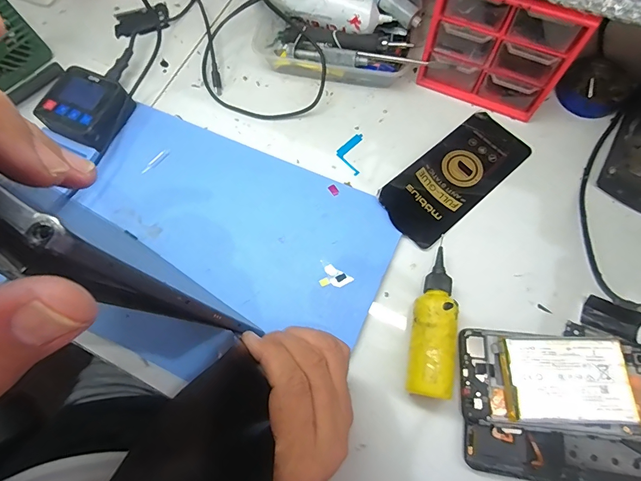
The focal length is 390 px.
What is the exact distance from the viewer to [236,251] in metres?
0.364

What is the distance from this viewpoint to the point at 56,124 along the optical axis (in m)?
0.383

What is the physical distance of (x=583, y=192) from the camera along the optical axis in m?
0.371

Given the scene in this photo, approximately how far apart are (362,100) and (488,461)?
0.351m

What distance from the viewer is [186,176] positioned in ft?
1.287

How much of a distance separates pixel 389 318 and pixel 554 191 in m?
0.202

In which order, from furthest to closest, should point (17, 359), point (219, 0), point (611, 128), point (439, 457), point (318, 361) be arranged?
point (219, 0) > point (611, 128) > point (439, 457) > point (318, 361) > point (17, 359)

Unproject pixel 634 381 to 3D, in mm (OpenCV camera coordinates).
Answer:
(245, 110, 308)

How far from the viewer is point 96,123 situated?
0.385 meters

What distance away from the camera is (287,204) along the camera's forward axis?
14.85 inches

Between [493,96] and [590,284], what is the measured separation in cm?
20.9

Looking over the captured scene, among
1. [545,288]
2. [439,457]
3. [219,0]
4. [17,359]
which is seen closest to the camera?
[17,359]

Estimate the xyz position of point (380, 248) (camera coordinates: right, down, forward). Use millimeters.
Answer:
(55, 7, 359)

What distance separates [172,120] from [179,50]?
0.319ft

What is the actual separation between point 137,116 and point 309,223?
0.224 metres

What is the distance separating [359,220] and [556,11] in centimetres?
22.2

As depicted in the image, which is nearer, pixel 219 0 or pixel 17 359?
pixel 17 359

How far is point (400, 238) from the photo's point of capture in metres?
0.363

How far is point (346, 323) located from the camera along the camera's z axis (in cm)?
33.9

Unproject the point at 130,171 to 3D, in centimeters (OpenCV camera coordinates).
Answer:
(-19.2, -7.0, 40.0)

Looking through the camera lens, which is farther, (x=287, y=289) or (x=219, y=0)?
(x=219, y=0)

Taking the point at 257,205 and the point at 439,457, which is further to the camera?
the point at 257,205

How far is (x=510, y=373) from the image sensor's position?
314 millimetres
